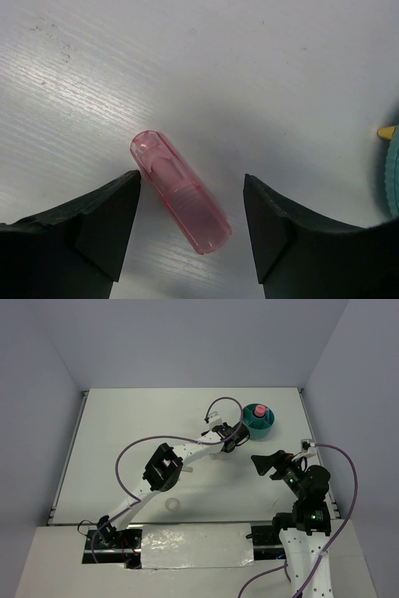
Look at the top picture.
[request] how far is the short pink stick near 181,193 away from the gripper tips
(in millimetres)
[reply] 11 millimetres.
